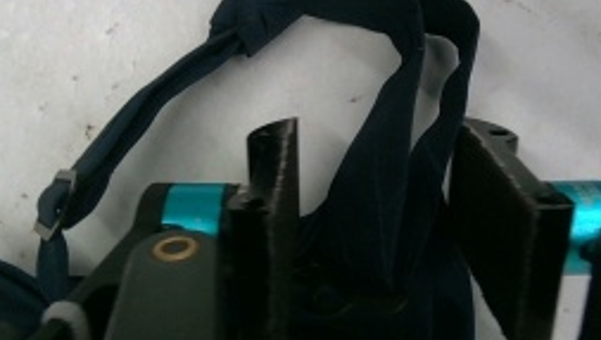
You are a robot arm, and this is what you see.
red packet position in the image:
not in this picture
